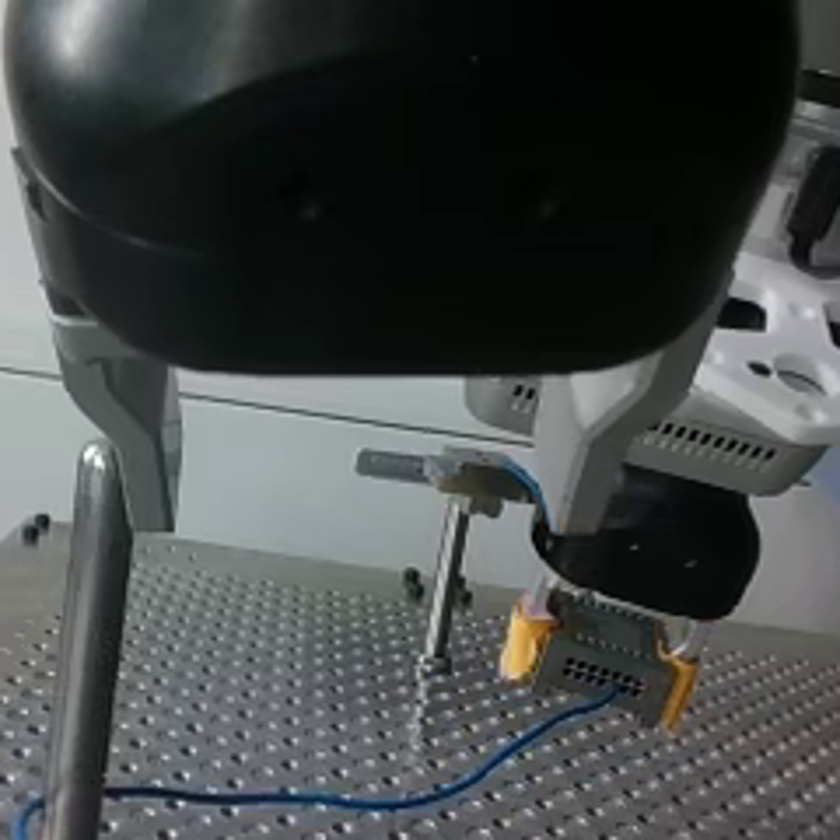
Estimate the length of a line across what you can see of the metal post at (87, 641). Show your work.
Physical span: about 1.1 cm
Opposite edges: (63, 639), (119, 645)
Apparent span = sqrt((119 - 63)^2 + (645 - 639)^2) = 56 px
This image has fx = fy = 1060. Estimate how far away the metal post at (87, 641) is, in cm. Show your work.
Depth = focal length * physical span / apparent span = 1060 * 1.1 / 56 = 20.8 cm
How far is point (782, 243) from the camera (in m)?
0.286
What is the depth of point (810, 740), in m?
0.521
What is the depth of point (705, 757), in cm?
48.3
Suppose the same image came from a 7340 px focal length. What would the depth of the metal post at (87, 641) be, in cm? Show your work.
Depth = focal length * physical span / apparent span = 7340 * 1.1 / 56 = 144.2 cm
